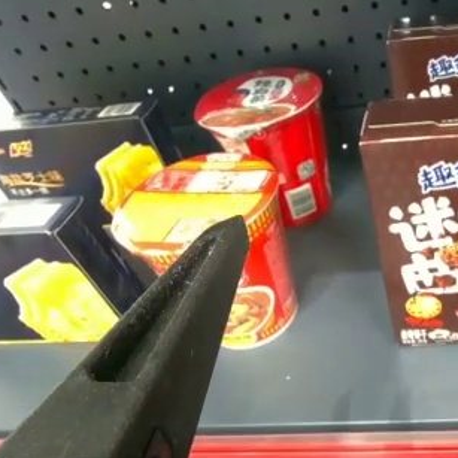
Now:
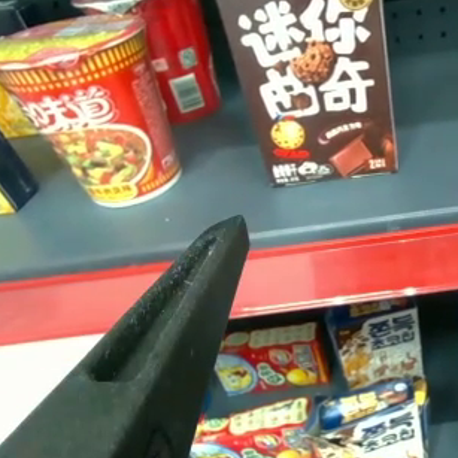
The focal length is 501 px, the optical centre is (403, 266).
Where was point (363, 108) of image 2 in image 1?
out of view
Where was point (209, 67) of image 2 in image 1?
[324, 173]
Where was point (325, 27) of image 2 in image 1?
out of view
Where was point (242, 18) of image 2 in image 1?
[394, 209]
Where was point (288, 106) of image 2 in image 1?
[429, 284]
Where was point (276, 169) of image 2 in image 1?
[405, 332]
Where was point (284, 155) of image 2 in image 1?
[415, 323]
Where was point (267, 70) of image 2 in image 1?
[413, 254]
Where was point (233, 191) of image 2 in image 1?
[355, 345]
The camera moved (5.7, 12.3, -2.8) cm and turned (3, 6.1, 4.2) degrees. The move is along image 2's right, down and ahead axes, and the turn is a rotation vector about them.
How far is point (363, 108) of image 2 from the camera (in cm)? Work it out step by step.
In image 1: out of view, so can't triangulate
Depth: about 31.3 cm
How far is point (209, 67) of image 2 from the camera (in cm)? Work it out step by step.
In image 1: (324, 173)
Lens distortion: small
With the camera's turn undone = (324, 173) rotated by (-3, -6.1, -4.2) degrees = (263, 206)
Disparity in y = 206 - 67 = 139 px
Pixels from centre = 206 - 266 = -60 px
Depth = (focal length * move down - pixels from centre * move ahead) / disparity = (501 * 12.3 - (-60) * (-2.8)) / 139 = (6162.3 - 168) / 139 = 5994.3 / 139 = 43.1 cm
